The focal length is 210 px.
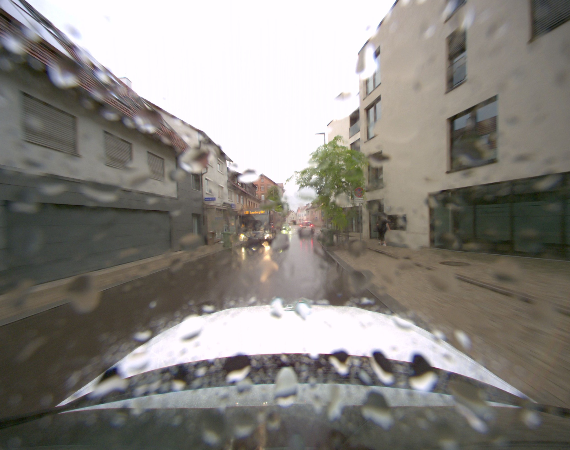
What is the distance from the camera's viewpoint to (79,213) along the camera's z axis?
22.7ft

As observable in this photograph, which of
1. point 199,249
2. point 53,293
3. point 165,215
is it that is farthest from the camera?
point 199,249

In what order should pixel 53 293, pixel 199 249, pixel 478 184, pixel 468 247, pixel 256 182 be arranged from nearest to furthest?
pixel 53 293 → pixel 478 184 → pixel 468 247 → pixel 199 249 → pixel 256 182

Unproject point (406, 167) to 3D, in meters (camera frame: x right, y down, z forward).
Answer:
(6.54, -3.07, 11.85)

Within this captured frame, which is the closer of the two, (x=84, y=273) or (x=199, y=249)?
(x=84, y=273)

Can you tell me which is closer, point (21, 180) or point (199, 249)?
point (21, 180)

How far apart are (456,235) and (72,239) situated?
47.4ft

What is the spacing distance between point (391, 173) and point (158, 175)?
43.6 feet

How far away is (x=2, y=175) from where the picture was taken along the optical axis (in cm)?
451

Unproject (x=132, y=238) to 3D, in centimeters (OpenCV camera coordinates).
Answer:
(-683, 66, 928)

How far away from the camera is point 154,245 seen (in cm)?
1077

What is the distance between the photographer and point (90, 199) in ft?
23.6

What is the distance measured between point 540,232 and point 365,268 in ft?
18.7

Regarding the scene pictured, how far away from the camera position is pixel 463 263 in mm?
6484

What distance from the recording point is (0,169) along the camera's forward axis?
4.98 meters

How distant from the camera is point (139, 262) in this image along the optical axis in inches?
358

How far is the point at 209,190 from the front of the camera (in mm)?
18480

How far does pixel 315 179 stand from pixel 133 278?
35.1ft

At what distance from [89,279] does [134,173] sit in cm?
502

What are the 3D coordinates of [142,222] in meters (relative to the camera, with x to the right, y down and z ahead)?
(-6.82, -0.06, 9.91)

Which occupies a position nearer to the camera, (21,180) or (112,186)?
(21,180)

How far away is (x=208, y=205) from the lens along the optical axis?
59.4ft

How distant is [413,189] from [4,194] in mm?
14914
